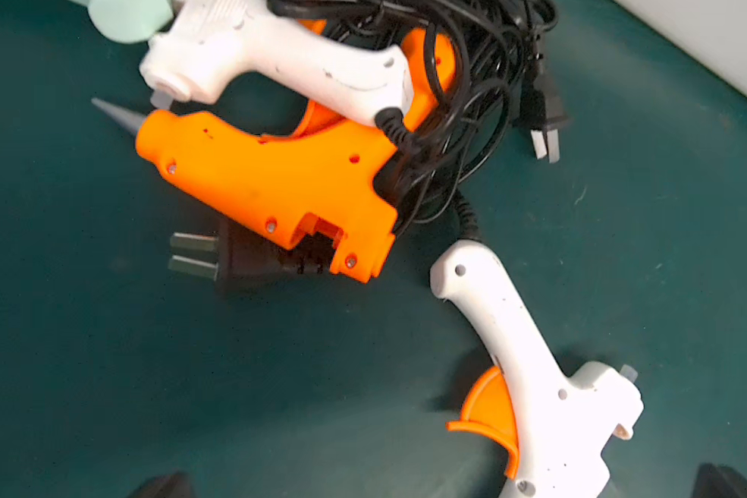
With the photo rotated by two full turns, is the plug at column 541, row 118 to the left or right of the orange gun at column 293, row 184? Right.
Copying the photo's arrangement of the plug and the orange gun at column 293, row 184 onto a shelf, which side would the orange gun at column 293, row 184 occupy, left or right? Left.
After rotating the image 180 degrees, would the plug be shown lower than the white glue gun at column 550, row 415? Yes.
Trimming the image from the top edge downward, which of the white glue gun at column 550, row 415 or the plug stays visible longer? The white glue gun.
